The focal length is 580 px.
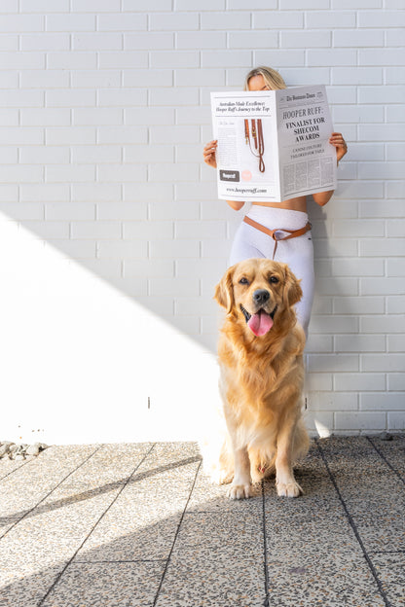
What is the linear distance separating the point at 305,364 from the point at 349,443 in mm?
518

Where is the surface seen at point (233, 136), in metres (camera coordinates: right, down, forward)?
(0.16, -0.85, 2.94)

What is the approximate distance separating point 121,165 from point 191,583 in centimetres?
255

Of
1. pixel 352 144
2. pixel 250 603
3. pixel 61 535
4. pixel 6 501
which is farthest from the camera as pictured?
pixel 352 144

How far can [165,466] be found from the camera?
295 centimetres

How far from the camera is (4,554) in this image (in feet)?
6.10

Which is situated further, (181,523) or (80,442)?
(80,442)

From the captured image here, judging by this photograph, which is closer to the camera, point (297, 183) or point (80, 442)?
point (297, 183)

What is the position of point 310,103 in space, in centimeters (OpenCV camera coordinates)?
(54, -100, 291)

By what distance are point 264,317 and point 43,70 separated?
7.32 feet

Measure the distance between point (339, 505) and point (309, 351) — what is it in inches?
53.3

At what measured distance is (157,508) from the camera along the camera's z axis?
229 centimetres

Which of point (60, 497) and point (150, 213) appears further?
point (150, 213)

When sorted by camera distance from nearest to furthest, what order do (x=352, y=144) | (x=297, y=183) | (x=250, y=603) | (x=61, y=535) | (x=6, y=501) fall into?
1. (x=250, y=603)
2. (x=61, y=535)
3. (x=6, y=501)
4. (x=297, y=183)
5. (x=352, y=144)

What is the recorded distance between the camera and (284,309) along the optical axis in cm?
246

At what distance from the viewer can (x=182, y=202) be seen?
352cm

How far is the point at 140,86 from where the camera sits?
3510mm

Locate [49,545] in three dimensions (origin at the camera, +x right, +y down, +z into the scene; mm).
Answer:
(-510, 805, 1931)

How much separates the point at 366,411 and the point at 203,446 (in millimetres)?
1204

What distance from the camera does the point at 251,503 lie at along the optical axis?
2318 mm

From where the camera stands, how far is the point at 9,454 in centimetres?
332

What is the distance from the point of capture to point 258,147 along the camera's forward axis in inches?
114

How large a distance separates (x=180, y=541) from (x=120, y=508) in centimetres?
46
